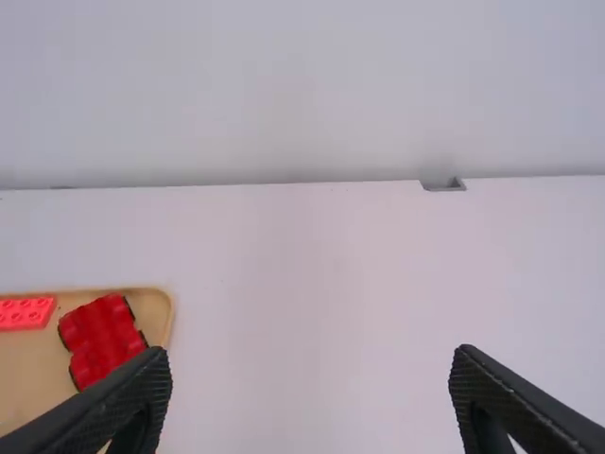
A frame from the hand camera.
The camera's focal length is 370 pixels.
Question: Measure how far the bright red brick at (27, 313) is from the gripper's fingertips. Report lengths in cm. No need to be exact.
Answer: 39cm

